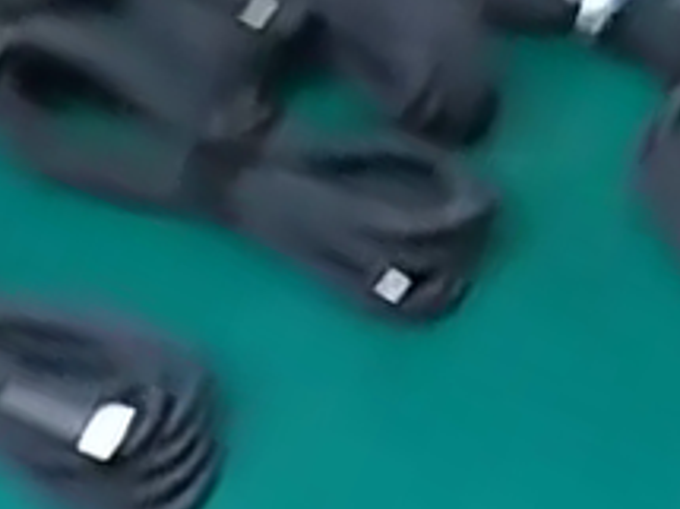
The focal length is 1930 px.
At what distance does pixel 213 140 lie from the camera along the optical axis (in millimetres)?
397

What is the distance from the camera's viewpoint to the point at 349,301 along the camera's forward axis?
1.268ft

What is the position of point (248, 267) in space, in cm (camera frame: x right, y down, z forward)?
(-1.8, 0.3, 39.1)

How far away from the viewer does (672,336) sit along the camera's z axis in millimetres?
380

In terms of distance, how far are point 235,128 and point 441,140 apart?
4.2cm

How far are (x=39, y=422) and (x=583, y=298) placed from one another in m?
0.109

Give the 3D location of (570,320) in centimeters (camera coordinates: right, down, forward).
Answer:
(4.6, 1.3, 38.3)

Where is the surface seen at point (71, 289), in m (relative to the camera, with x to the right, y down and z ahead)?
(-0.054, 0.007, 0.390)

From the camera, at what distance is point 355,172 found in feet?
1.293

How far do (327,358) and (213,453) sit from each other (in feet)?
0.096

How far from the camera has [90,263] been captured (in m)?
0.394

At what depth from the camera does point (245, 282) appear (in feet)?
1.280

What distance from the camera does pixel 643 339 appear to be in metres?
0.380

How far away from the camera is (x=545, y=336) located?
0.382 m

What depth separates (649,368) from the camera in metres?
0.378

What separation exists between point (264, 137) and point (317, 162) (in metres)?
0.013

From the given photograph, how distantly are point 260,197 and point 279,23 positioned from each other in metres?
0.037
